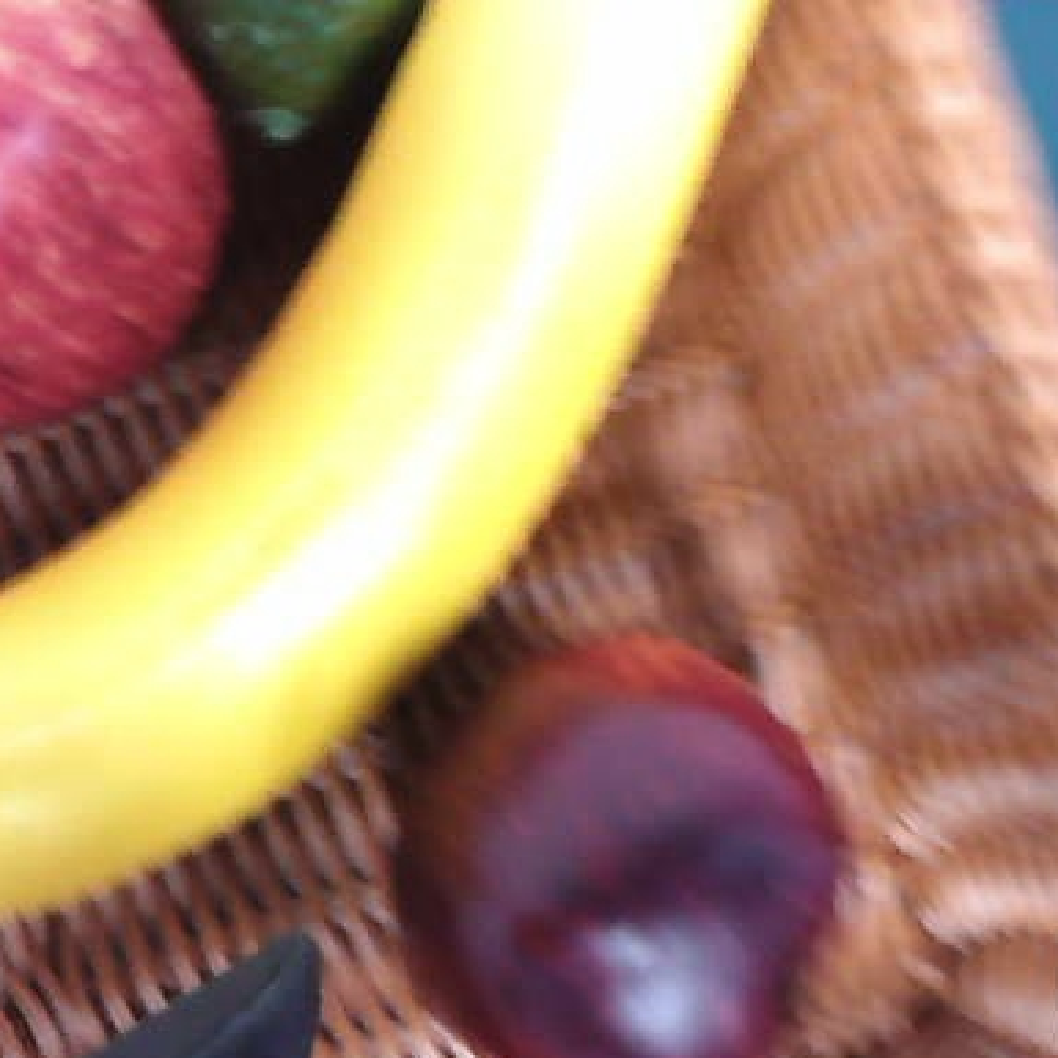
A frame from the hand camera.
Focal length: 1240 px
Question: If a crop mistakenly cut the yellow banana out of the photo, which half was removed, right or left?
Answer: left

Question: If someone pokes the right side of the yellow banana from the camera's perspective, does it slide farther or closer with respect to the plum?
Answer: farther

